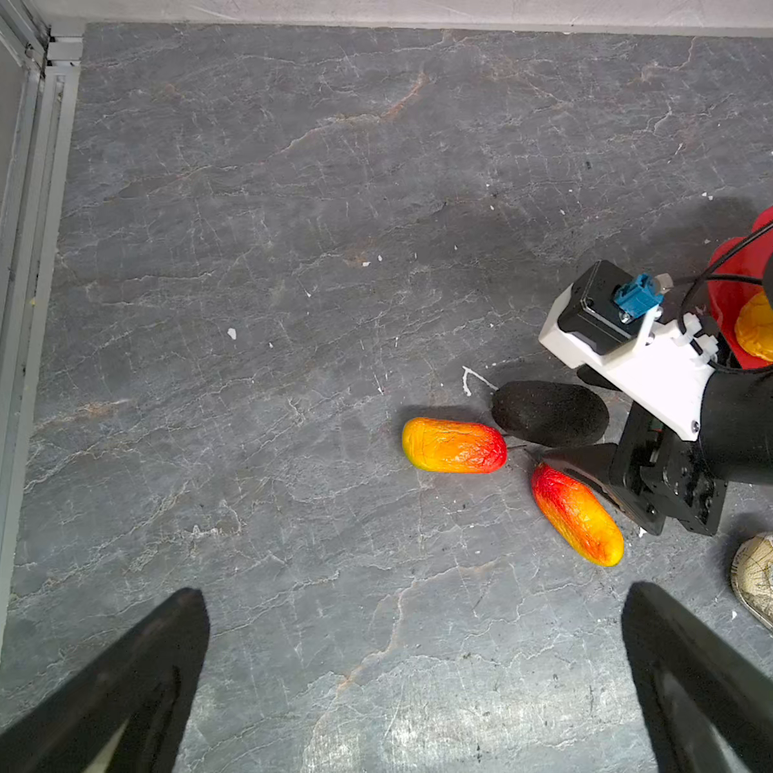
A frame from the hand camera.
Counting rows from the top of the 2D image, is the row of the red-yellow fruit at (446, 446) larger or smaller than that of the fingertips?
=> The row number is smaller for the red-yellow fruit at (446, 446).
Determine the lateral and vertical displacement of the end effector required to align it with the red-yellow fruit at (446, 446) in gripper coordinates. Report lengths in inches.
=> It's 1.0 in to the right and 4.3 in down in the gripper's frame.
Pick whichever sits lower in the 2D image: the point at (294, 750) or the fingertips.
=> In the 2D image, the point at (294, 750) appears lower than the fingertips.
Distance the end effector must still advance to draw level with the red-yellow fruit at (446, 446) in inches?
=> 8.3 in ahead.
